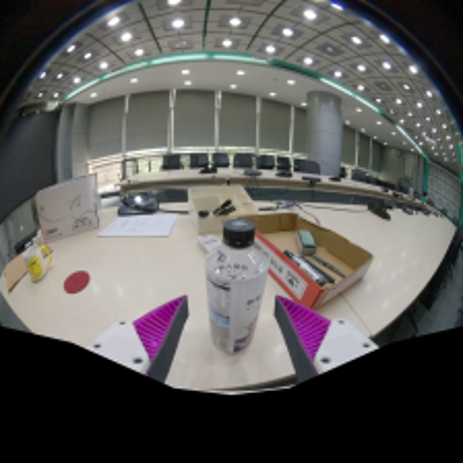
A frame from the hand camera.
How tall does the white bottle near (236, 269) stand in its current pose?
18.9 centimetres
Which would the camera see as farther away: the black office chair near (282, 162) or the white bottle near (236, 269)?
The black office chair
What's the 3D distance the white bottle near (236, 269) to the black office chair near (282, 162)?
609.7 centimetres
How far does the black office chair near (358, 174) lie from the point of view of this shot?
319.0 centimetres
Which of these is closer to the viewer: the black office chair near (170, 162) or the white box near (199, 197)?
The white box
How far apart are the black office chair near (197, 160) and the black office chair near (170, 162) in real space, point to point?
72.4 centimetres
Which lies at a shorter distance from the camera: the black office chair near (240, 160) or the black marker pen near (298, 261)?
The black marker pen
